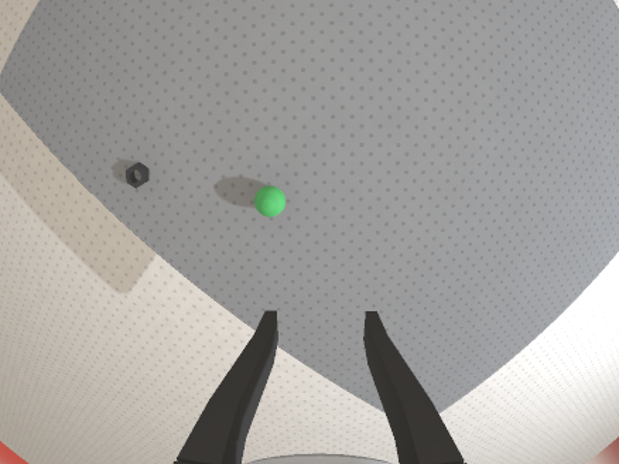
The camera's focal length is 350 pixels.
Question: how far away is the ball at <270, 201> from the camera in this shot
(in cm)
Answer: around 44.8 cm

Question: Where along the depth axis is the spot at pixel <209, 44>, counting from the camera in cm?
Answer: around 40.9 cm

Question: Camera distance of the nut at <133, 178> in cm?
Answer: around 47.0 cm

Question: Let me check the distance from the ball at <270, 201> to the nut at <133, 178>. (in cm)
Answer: around 21.9 cm

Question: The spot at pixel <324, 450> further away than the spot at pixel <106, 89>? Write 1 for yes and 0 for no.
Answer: 1

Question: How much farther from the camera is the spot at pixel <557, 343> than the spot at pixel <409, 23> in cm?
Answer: around 120.2 cm

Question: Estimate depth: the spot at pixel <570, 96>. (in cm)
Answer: around 42.2 cm

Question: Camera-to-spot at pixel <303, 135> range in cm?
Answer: around 45.7 cm

